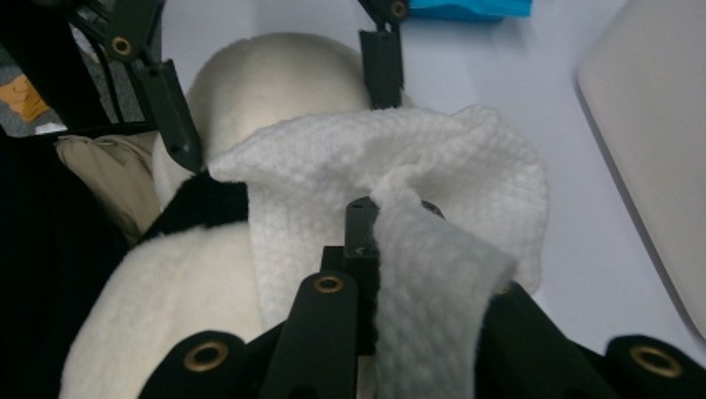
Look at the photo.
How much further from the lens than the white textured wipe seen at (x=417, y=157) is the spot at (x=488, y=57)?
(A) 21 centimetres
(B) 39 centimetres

(A)

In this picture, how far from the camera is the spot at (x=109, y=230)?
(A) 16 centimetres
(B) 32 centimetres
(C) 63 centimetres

(B)

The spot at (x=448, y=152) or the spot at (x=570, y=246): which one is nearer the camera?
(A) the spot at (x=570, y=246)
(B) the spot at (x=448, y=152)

(B)

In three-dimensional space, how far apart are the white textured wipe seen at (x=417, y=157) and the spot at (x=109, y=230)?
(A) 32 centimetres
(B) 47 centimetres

(A)

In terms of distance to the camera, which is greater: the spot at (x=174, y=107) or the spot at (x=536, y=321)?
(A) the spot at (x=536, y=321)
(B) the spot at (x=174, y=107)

(B)

